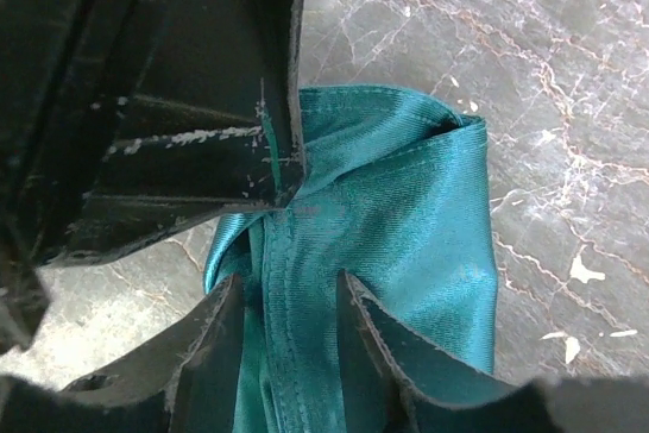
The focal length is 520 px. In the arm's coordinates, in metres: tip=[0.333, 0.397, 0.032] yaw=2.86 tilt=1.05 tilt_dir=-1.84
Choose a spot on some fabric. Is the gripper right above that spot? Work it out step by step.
Fabric: pixel (386, 214)
Where the gripper would land: (289, 286)
Gap right in the picture ≈ 0.030 m
Gap up in the picture ≈ 0.022 m
Picture right, in the arm's axes = (cos(yaw), sin(yaw)) = (cos(2.86), sin(2.86)) = (-0.961, 0.278)
Picture up, in the arm's axes = (-sin(yaw), cos(yaw)) = (-0.278, -0.961)
Move = gap right × picture right + gap up × picture up = 0.030 × (-0.961, 0.278) + 0.022 × (-0.278, -0.961) = (-0.035, -0.013) m
New position = tip + move = (0.333, 0.397) + (-0.035, -0.013) = (0.298, 0.384) m
Length of the move = √((-0.035)² + (-0.013)²) = 0.037 m
Lined up (within 0.02 m)? 0.037 ≥ 0.02, so no
